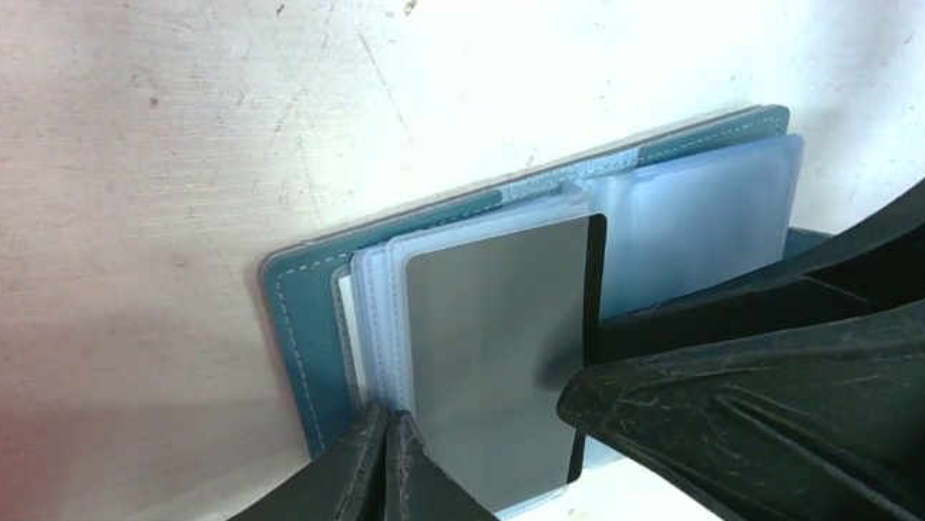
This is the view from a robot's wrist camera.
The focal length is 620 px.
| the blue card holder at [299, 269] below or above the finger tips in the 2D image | above |
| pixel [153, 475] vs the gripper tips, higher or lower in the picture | lower |
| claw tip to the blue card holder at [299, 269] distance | 4.3 cm |
